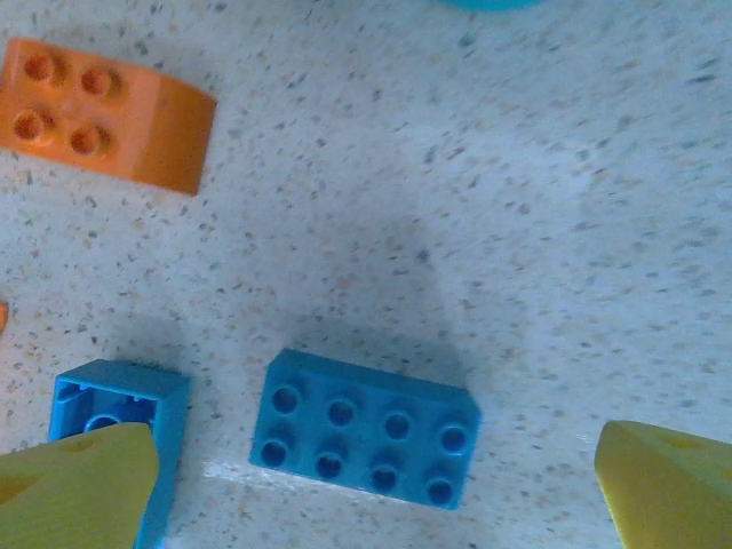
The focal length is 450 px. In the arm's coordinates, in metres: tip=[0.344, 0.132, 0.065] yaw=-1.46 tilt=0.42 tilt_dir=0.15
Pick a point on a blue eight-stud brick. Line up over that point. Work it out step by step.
Blue eight-stud brick: pixel (364, 429)
Where the gripper would land: (375, 394)
Gap right in the image ~ -0.003 m
Gap up in the image ~ -0.010 m
Image right, in the arm's axes = (cos(yaw), sin(yaw)) = (cos(-1.46), sin(-1.46)) = (0.111, -0.994)
Image up, in the arm's axes = (-sin(yaw), cos(yaw)) = (0.994, 0.111)
Move = gap right * image right + gap up * image up = -0.003 * (0.111, -0.994) + (-0.010) * (0.994, 0.111) = (-0.010, 0.002) m
New position = tip + move = (0.344, 0.132) + (-0.010, 0.002) = (0.334, 0.134) m
Length of the move = sqrt((-0.010)**2 + 0.002**2) = 0.010 m
Lined up already (within 0.02 m)? 0.010 < 0.02, so yes
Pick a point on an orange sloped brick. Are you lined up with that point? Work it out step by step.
Orange sloped brick: pixel (109, 114)
Where the gripper would land: (375, 394)
Gap right in the image ~ -0.073 m
Gap up in the image ~ 0.081 m
Image right, in the arm's axes = (cos(yaw), sin(yaw)) = (cos(-1.46), sin(-1.46)) = (0.111, -0.994)
Image up, in the arm's axes = (-sin(yaw), cos(yaw)) = (0.994, 0.111)
Move = gap right * image right + gap up * image up = -0.073 * (0.111, -0.994) + 0.081 * (0.994, 0.111) = (0.072, 0.082) m
New position = tip + move = (0.344, 0.132) + (0.072, 0.082) = (0.416, 0.214) m
Length of the move = sqrt(0.072**2 + 0.082**2) = 0.109 m
Lined up (within 0.02 m)? 0.109 >= 0.02, so no
